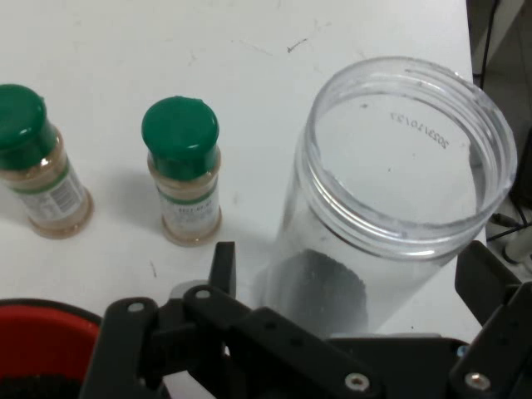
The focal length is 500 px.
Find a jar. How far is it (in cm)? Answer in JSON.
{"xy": [37, 172], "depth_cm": 25.3}
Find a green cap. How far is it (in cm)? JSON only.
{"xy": [179, 125], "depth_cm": 23.5}
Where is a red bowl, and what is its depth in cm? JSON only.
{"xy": [48, 337], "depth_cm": 23.9}
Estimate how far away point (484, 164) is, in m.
0.15
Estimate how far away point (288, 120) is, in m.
0.37
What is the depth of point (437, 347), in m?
0.12
